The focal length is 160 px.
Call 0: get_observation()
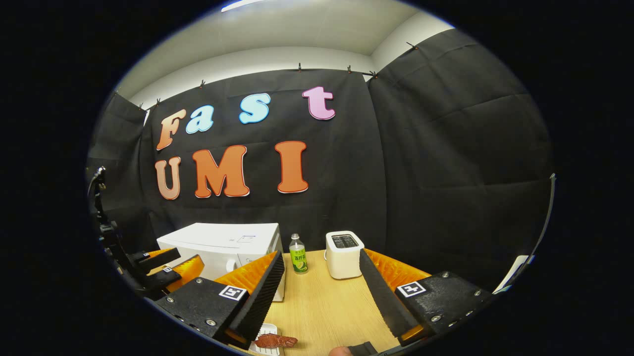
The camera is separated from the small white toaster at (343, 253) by forty-eight centimetres.
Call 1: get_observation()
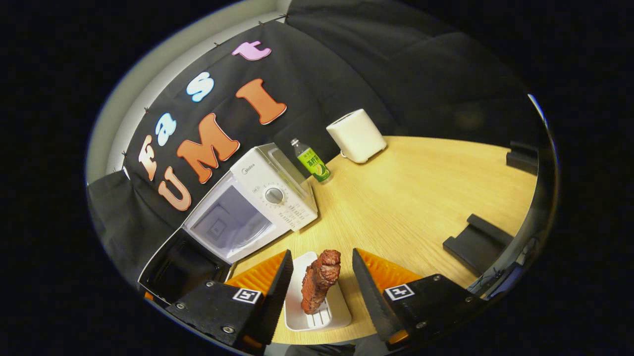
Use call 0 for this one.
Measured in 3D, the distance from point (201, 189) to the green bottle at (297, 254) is seventy-three centimetres.
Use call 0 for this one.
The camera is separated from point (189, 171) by seventy-seven centimetres.
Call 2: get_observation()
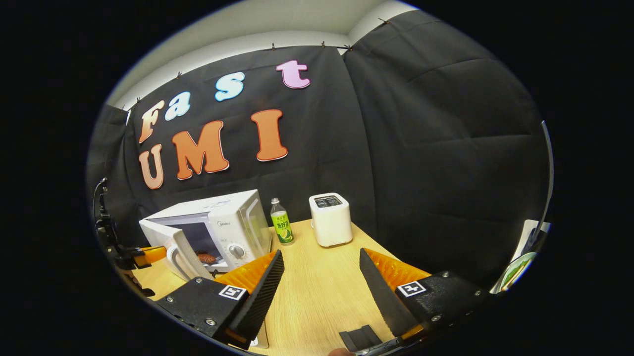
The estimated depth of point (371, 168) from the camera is ninety-five centimetres.
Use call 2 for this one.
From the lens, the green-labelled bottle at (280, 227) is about fifty-five centimetres away.
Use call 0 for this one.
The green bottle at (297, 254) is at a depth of fifty-five centimetres.
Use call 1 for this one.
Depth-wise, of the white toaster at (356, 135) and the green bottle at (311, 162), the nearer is the white toaster.
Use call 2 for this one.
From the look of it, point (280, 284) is thirty-three centimetres from the camera.
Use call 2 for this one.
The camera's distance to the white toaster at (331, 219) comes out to forty-eight centimetres.
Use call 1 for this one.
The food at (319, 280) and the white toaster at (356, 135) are forty-three centimetres apart.
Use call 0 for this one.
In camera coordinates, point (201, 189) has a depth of seventy-nine centimetres.
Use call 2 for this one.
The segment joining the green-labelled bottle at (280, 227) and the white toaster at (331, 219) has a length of twenty centimetres.
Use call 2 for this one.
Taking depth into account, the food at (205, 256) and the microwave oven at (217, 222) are twenty-three centimetres apart.
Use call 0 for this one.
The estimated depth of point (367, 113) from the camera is ninety-six centimetres.
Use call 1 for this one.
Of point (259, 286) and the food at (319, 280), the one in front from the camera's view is point (259, 286).
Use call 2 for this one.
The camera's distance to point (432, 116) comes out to fifty-two centimetres.
